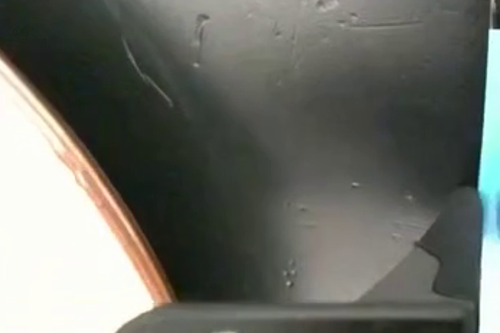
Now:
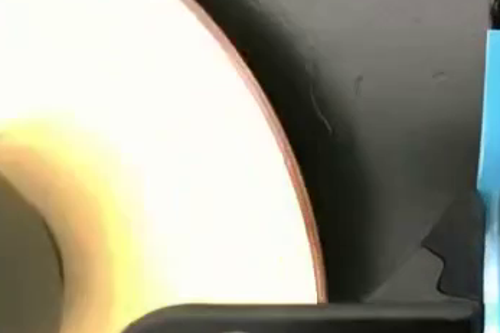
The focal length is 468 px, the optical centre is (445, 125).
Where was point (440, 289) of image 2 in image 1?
on the gripper
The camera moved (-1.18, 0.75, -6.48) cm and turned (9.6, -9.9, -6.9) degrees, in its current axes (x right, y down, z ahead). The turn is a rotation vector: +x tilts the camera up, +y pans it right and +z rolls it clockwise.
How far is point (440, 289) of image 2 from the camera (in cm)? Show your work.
Match in image 1: it moves with the camera, so can't triangulate
Estimated depth ≈ 6.1 cm
